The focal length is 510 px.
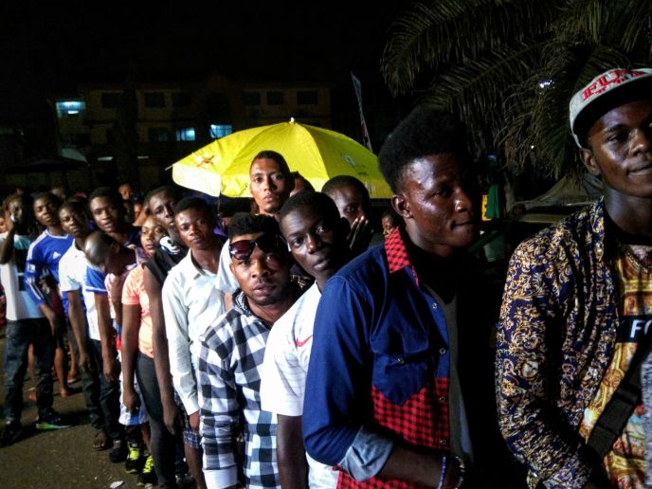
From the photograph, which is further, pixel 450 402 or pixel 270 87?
pixel 270 87

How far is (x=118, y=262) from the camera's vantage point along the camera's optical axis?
443 cm

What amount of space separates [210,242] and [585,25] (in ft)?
14.2

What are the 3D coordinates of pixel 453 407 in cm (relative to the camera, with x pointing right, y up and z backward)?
(39, -49, -152)

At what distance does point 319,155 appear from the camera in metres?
5.59

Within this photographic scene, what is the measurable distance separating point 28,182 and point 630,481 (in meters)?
43.8

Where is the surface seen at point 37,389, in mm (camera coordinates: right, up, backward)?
(-3202, -1618, -5785)

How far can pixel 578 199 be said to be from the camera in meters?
9.75

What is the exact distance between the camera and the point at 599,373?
1546 millimetres

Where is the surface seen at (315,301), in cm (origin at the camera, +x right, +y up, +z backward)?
(-4, -23, -208)

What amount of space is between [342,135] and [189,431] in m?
4.18

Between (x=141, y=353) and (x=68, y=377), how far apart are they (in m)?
4.33

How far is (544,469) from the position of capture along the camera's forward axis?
1.51 meters

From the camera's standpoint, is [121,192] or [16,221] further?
[121,192]

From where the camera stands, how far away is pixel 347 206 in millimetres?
3895

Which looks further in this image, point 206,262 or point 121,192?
point 121,192

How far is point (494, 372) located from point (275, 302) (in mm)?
1138

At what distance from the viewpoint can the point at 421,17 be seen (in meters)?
7.22

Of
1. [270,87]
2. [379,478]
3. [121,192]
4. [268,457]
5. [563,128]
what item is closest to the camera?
[379,478]

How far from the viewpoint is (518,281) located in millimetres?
1569

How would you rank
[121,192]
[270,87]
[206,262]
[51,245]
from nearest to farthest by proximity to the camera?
1. [206,262]
2. [51,245]
3. [121,192]
4. [270,87]

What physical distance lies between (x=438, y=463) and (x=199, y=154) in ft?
17.3

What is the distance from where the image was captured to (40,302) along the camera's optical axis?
5856 millimetres
